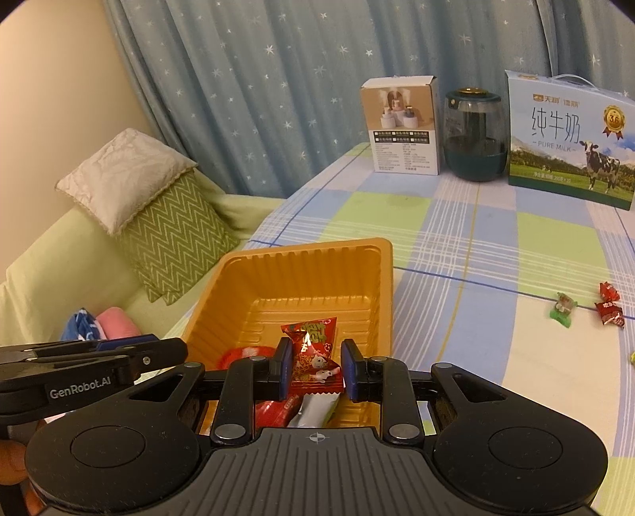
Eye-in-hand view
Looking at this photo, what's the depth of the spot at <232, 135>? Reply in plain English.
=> The camera sees the spot at <232, 135> at a depth of 40.5 inches.
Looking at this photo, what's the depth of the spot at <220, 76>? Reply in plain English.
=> The camera sees the spot at <220, 76> at a depth of 33.9 inches.
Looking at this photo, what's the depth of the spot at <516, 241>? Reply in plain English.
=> The camera sees the spot at <516, 241> at a depth of 13.7 inches.
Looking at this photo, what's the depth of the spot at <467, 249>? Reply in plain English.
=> The camera sees the spot at <467, 249> at a depth of 14.3 inches.
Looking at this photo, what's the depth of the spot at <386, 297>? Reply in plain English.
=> The camera sees the spot at <386, 297> at a depth of 10.4 inches.
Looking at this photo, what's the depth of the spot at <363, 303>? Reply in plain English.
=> The camera sees the spot at <363, 303> at a depth of 13.6 inches.
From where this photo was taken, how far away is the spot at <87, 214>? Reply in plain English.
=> From the viewpoint of this photo, the spot at <87, 214> is 32.8 inches away.
